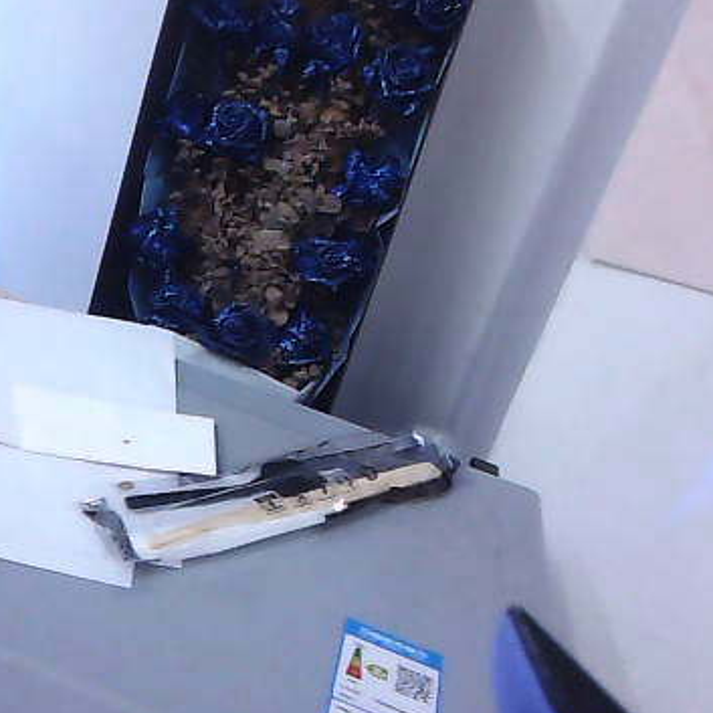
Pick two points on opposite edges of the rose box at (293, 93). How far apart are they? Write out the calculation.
Real size ≈ 21.1 cm
Endpoints: (156, 46), (424, 138)
Apparent size = √((424 − 156)² + (138 − 46)²) = 283 px
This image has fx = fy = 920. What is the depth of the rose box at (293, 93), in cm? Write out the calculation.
Distance = focal length × real size / apparent size = 920 × 21.1 / 283 = 68.6 cm
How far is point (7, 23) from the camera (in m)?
0.824
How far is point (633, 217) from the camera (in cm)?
58.0
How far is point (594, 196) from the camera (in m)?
0.598
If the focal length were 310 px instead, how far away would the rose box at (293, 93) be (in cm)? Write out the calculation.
Distance = focal length × real size / apparent size = 310 × 21.1 / 283 = 23.1 cm
